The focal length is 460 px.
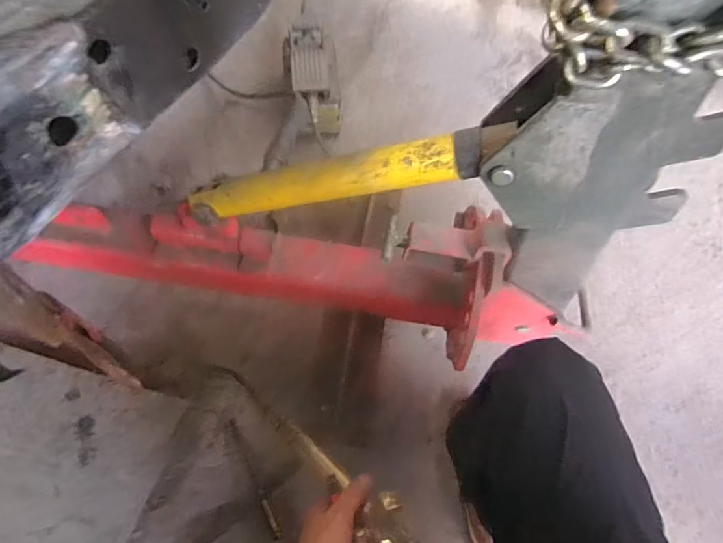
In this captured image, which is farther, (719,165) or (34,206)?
(719,165)

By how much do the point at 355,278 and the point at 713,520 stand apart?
2.598ft

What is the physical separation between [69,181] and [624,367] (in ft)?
3.33

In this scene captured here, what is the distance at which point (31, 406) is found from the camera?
32.87 inches

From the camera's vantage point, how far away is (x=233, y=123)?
1224 millimetres

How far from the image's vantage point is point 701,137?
0.47 meters

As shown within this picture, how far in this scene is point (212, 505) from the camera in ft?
2.62

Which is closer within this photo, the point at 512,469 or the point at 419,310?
the point at 512,469

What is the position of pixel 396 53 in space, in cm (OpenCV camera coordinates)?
(10.3, -64.4, 136.5)

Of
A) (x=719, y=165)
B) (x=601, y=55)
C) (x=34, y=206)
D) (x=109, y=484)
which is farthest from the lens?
(x=719, y=165)

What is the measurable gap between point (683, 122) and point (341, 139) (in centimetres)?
88.2

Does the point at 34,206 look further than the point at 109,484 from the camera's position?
No

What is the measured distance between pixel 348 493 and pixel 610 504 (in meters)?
0.25

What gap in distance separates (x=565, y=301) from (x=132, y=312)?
82.1cm

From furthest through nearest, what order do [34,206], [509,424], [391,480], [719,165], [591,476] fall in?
[719,165], [391,480], [509,424], [591,476], [34,206]

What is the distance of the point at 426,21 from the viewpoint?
4.631 feet

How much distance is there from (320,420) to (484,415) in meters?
0.36

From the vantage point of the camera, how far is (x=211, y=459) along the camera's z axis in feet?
2.73

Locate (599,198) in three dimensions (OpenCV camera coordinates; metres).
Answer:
(0.277, -0.085, 0.538)

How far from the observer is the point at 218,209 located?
0.68 metres

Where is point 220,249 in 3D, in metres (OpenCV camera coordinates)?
(-0.232, -0.037, 0.759)

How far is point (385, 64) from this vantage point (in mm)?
1353

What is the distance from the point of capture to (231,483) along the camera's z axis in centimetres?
81.8
